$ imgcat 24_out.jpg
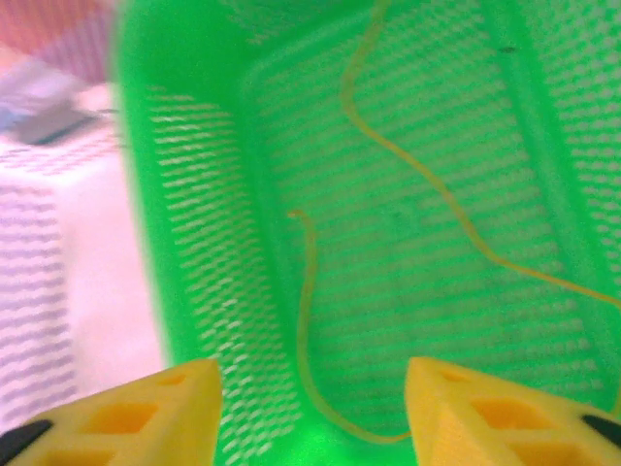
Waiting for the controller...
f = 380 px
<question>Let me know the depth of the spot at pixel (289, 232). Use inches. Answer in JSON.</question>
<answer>{"estimate_in": 11.4}</answer>
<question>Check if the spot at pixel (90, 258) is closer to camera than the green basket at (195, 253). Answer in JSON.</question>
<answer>{"estimate": false}</answer>
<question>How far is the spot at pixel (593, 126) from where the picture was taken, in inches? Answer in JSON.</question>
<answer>{"estimate_in": 7.5}</answer>
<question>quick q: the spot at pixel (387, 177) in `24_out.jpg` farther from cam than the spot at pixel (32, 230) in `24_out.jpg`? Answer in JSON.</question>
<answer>{"estimate": false}</answer>
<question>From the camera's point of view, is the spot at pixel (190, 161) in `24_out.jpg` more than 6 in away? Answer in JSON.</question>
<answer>{"estimate": true}</answer>
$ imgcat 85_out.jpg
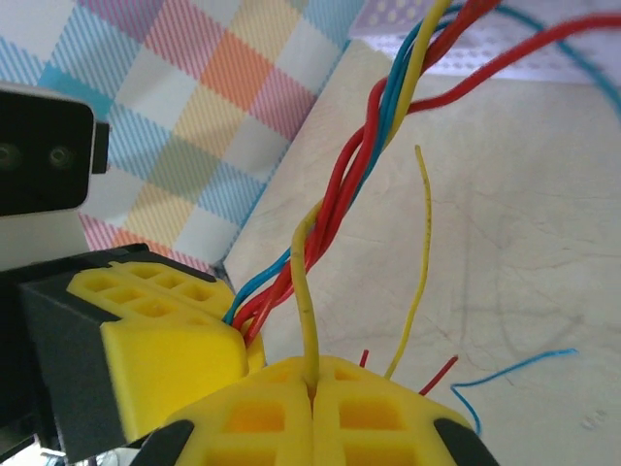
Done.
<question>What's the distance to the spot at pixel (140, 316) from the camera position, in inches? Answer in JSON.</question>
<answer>{"estimate_in": 4.3}</answer>
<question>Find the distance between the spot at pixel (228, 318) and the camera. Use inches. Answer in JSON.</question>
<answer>{"estimate_in": 4.5}</answer>
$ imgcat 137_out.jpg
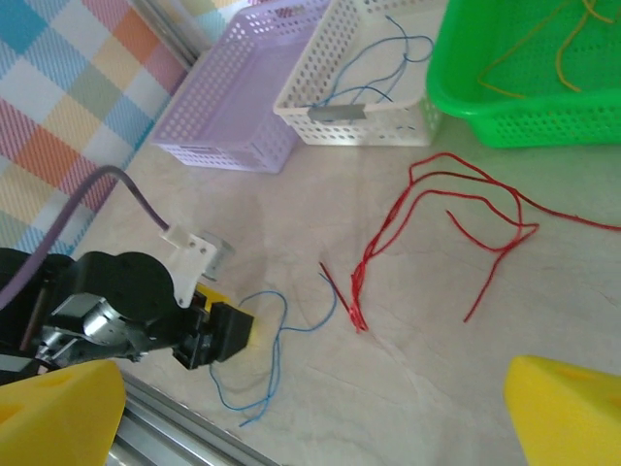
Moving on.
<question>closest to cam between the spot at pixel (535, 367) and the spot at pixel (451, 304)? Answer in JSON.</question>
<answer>{"estimate": "spot at pixel (535, 367)"}</answer>
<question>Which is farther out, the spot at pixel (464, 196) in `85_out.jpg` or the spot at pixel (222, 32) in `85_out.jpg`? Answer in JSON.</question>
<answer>{"estimate": "spot at pixel (222, 32) in `85_out.jpg`"}</answer>
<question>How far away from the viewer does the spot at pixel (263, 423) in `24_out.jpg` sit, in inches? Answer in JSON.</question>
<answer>{"estimate_in": 9.7}</answer>
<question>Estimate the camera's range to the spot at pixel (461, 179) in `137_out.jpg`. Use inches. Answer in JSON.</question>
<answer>{"estimate_in": 16.5}</answer>
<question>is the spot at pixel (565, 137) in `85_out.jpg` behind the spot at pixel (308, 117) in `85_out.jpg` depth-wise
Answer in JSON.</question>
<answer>{"estimate": false}</answer>
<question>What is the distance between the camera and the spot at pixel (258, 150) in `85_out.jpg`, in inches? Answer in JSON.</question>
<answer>{"estimate_in": 25.5}</answer>
